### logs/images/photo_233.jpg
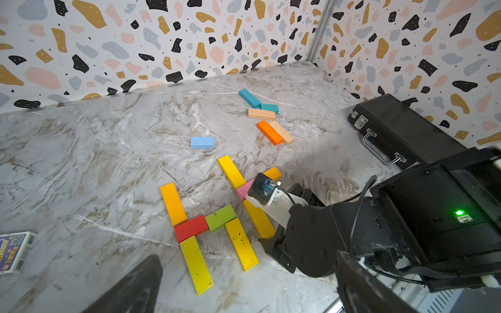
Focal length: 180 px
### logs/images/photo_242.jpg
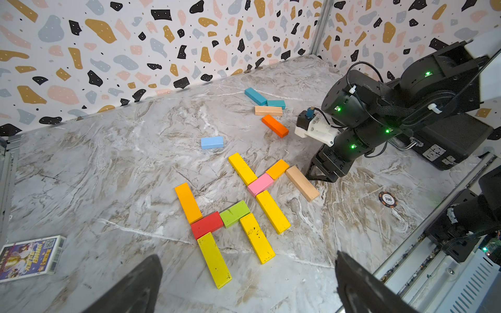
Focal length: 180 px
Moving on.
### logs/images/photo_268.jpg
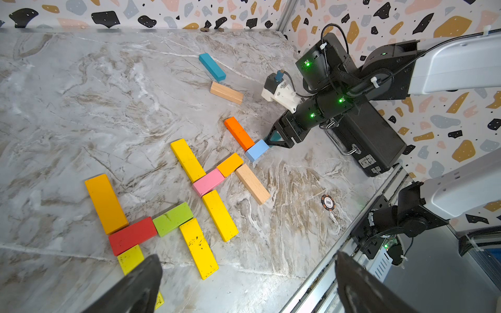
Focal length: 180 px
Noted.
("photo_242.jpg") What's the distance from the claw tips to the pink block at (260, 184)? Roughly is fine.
12 in

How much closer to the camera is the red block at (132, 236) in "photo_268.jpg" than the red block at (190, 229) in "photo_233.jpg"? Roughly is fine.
3 in

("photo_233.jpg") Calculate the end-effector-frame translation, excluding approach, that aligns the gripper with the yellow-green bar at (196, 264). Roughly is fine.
left 4 in, down 8 in

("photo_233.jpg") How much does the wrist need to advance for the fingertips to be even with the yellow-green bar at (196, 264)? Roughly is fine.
6 in

